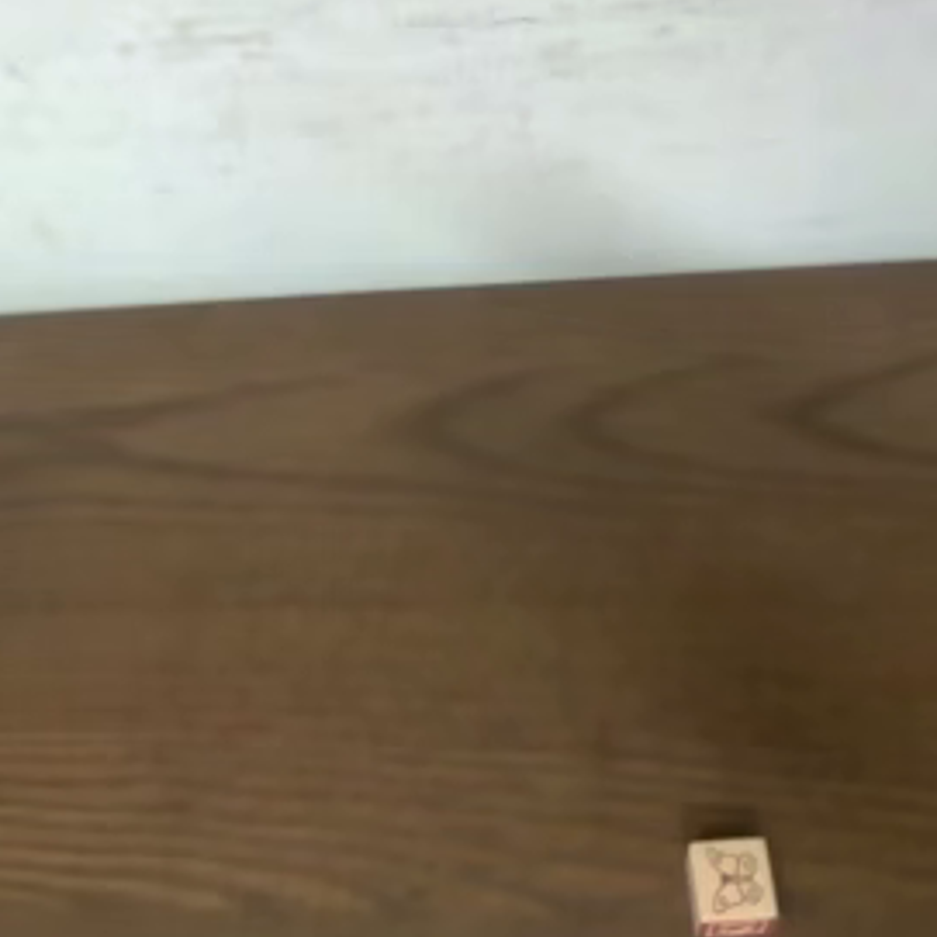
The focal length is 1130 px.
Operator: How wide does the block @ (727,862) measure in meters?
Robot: ~0.031 m
